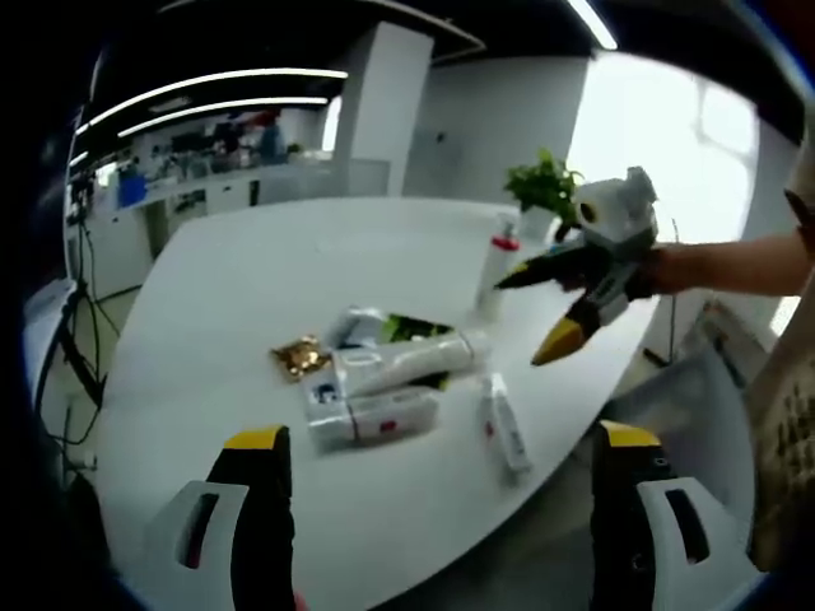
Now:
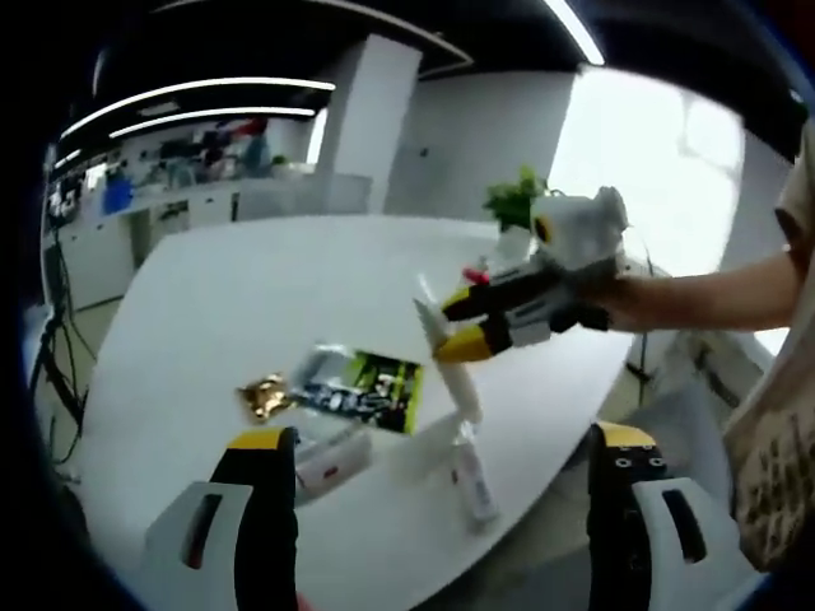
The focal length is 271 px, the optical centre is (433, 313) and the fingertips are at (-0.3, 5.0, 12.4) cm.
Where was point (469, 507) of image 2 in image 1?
[503, 456]
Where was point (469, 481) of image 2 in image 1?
[503, 431]
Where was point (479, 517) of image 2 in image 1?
[513, 467]
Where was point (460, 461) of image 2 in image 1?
[493, 413]
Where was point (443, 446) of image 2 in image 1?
[476, 399]
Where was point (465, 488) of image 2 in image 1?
[500, 437]
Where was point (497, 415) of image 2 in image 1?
[526, 373]
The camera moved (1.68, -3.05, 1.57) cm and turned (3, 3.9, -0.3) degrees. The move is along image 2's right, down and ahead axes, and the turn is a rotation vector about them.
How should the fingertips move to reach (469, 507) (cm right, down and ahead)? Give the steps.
Match in image 1: (503, 456)
Lens distortion: too large to triangulate
Depth by eye: about 20.8 cm
Right of the camera: about 3.4 cm
Down from the camera: about 18.5 cm
From the fingertips = (right, down, depth) - fingertips = (3.4, 18.5, 20.8) - (-0.3, 5.0, 12.4) = (3.7, 13.5, 8.4) cm
Is that point where the fingertips would close? no
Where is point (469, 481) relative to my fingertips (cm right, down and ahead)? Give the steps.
Match in image 1: (503, 431)
Lens distortion: too large to triangulate
Depth by eye: about 20.8 cm
Right of the camera: about 3.2 cm
Down from the camera: about 15.1 cm
From the fingertips = (right, down, depth) - fingertips = (3.2, 15.1, 20.8) - (-0.3, 5.0, 12.4) = (3.5, 10.1, 8.4) cm
Is that point where the fingertips would close? no
